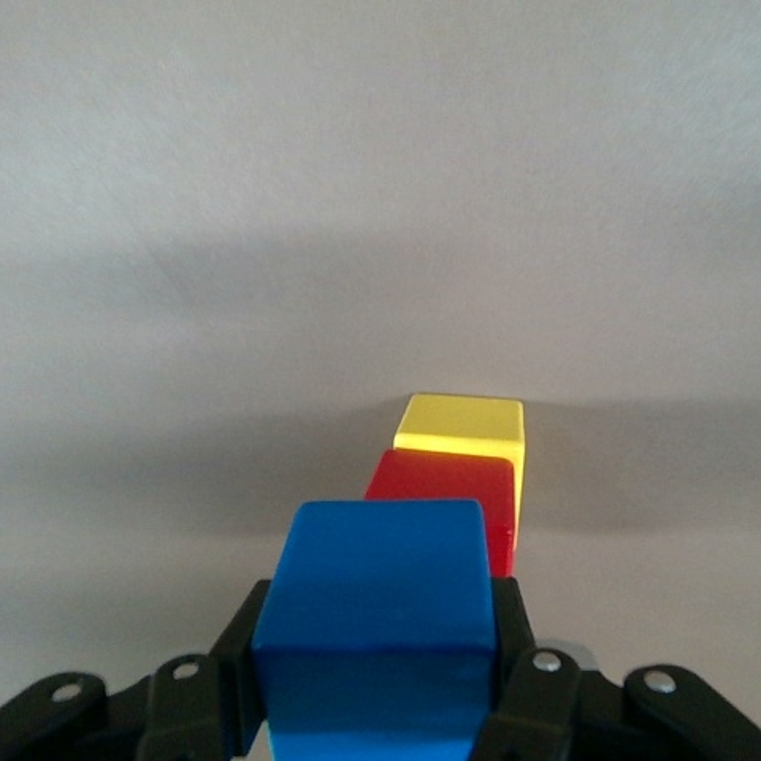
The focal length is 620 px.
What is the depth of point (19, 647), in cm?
35.4
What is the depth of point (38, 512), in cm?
32.3
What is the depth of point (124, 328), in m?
0.28
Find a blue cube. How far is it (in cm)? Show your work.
Pixel: (374, 609)
Opposite edges: (256, 630), (495, 630)
Span in the image = 495 - 256 = 239 px
Physical span ≈ 4.8 cm
Distance = focal length * physical span / span in the image = 620 * 4.8 / 239 = 12.5 cm
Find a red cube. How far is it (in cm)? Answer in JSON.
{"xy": [444, 474], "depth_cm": 21.8}
